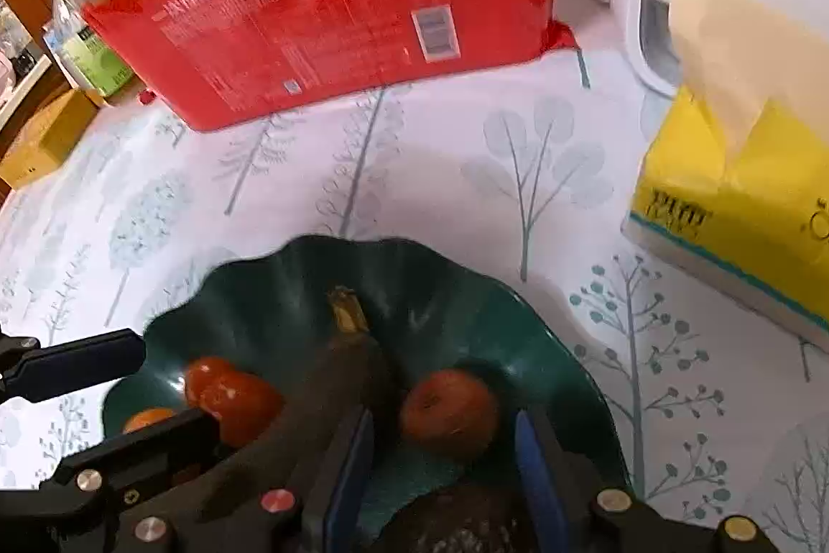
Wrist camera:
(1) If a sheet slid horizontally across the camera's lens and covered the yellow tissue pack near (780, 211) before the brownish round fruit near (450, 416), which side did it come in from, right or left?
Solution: right
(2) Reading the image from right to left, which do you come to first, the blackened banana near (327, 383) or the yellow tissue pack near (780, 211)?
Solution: the yellow tissue pack
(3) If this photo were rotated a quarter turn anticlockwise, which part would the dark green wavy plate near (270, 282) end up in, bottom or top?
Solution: bottom
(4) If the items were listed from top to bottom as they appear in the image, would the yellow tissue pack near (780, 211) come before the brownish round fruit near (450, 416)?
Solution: yes
